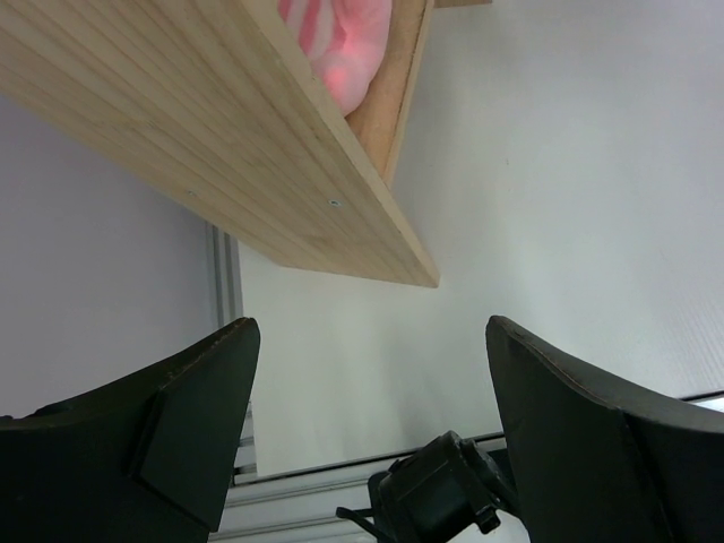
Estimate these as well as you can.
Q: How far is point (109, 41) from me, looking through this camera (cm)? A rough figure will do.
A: approximately 18 centimeters
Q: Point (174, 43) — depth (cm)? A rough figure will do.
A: approximately 17 centimeters
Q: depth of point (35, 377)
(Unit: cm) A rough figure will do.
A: approximately 37 centimeters
